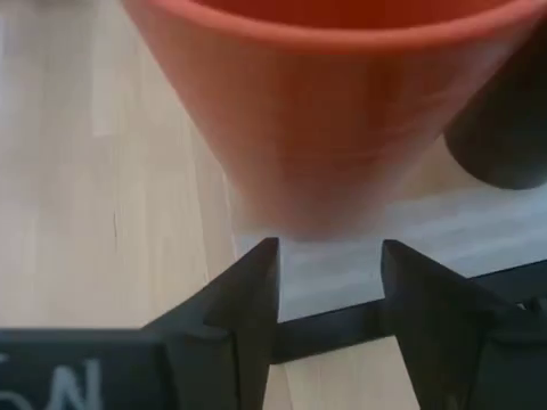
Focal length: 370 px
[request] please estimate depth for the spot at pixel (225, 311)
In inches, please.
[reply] 2.6 inches
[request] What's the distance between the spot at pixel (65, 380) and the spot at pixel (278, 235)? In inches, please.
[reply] 4.7 inches
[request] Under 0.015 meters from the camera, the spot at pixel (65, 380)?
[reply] no
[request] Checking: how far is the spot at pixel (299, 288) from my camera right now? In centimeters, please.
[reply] 14.5 centimeters
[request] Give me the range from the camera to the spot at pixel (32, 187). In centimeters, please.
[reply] 33.5 centimeters
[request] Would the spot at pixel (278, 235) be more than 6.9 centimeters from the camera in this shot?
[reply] yes
